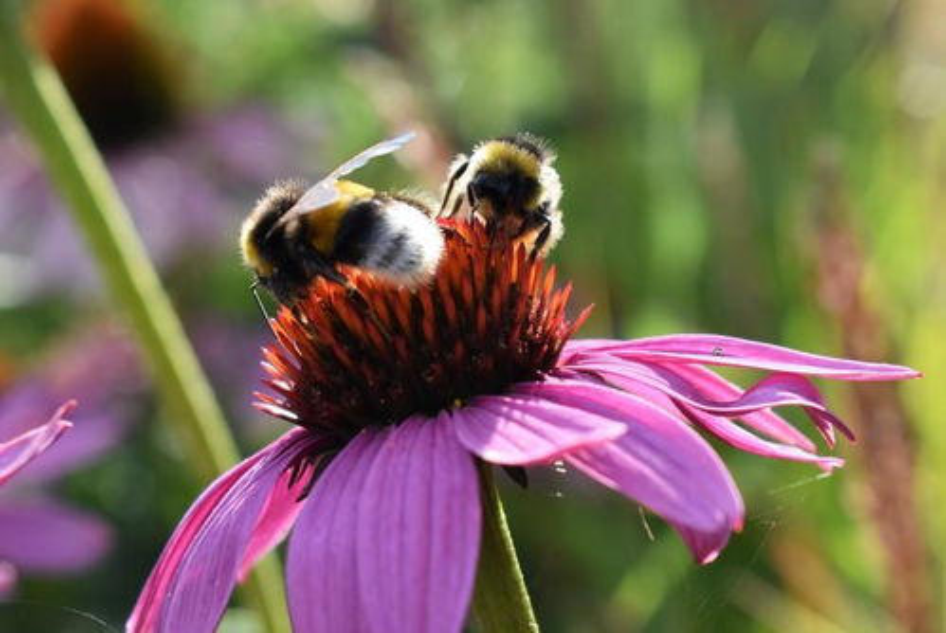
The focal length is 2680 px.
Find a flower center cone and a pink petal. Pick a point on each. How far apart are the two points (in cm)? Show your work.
Flower center cone: pixel (418, 338), depth ≈ 23.4 cm
Pink petal: pixel (749, 357), depth ≈ 22.5 cm
Difference across the image ≈ 2.8 cm
Depth difference = 23.4 − 22.5 = 0.9 cm
Total distance = √(difference across the image² + depth difference²) = √(2.8² + 0.9²) = 2.9 cm
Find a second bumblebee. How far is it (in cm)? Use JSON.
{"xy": [509, 190], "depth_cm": 24.6}
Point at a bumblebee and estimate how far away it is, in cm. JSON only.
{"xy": [340, 232], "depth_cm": 22.9}
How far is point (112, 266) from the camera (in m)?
0.276
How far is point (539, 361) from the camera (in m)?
0.233
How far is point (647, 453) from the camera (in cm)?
20.1
